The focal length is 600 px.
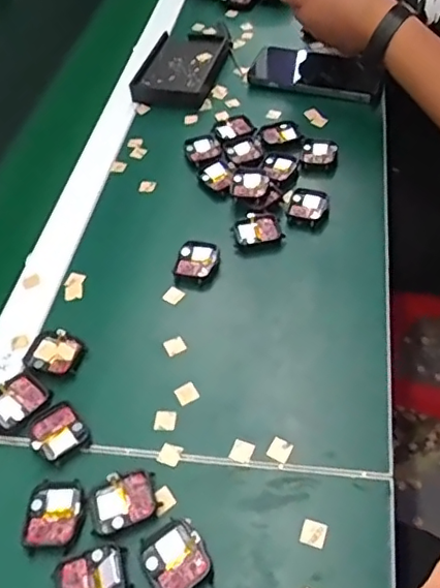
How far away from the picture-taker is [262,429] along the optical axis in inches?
17.85

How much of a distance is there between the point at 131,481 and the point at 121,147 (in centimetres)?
38.7

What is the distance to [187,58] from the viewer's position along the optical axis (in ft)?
2.492

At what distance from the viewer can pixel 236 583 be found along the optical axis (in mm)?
391

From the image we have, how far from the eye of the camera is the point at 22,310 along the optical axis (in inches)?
21.62

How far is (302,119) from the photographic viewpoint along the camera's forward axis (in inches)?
26.65

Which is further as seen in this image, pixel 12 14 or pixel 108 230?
pixel 12 14

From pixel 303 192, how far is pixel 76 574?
383 millimetres

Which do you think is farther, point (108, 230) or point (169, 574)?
point (108, 230)

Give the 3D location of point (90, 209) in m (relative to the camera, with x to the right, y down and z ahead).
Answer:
(-0.132, -0.087, 0.618)

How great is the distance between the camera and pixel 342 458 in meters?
0.436

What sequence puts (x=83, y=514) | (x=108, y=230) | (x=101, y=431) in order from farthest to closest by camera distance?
(x=108, y=230) > (x=101, y=431) > (x=83, y=514)

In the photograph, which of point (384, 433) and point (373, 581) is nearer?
point (373, 581)

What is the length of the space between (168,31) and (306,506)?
25.49 inches

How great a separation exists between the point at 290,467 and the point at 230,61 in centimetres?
55.8

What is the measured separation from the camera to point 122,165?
66.0cm

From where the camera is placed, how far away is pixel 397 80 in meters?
0.645

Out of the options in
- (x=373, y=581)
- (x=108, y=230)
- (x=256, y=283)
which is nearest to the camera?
(x=373, y=581)

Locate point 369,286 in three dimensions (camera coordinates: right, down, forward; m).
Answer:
(0.138, -0.007, 0.548)

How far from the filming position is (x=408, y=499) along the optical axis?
1126mm

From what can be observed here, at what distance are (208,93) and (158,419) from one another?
427 mm

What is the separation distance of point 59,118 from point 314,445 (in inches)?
26.58

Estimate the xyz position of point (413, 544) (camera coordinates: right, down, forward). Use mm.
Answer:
(200, 257, 620)
